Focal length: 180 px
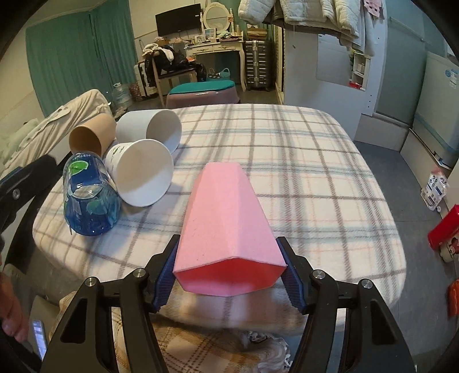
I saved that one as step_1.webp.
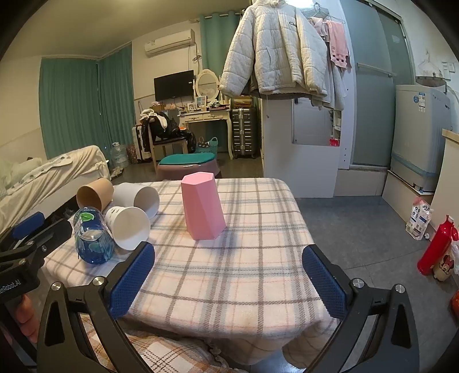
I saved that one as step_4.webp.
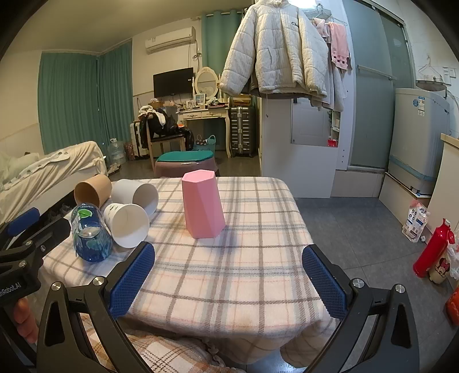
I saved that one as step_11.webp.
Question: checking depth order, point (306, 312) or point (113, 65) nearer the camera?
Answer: Point (306, 312).

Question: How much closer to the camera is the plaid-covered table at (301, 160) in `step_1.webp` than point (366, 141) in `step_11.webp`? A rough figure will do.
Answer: 36 in.

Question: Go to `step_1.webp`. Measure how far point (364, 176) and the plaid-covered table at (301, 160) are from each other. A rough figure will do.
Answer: 4 in.

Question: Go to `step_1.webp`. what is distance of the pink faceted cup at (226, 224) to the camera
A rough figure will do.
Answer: 4 in.

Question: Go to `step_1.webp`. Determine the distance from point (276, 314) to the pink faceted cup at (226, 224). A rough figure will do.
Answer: 3 in.

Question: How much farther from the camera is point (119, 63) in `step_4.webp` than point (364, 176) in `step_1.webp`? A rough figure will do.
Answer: 85 in.

